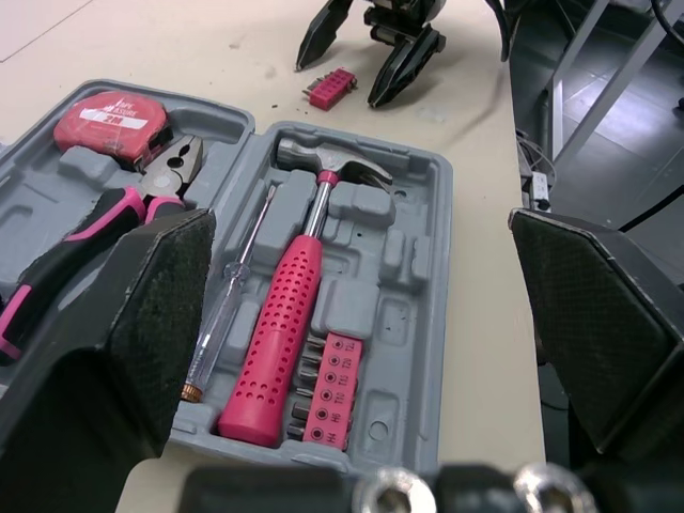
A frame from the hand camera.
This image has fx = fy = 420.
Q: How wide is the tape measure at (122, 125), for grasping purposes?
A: I'd put it at 59 millimeters.
